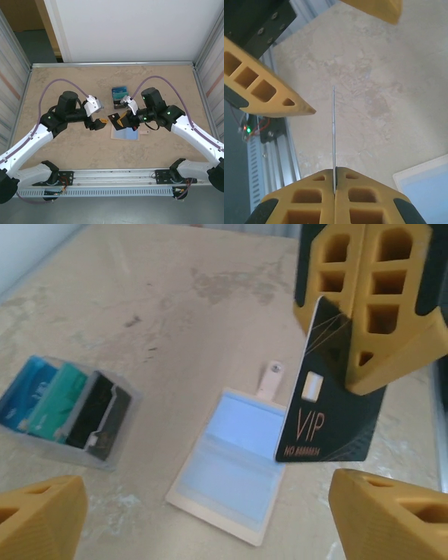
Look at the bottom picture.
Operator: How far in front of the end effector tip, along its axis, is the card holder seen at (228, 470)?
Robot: 0.178 metres.
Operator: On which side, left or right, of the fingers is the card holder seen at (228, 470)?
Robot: From what I can see, right.
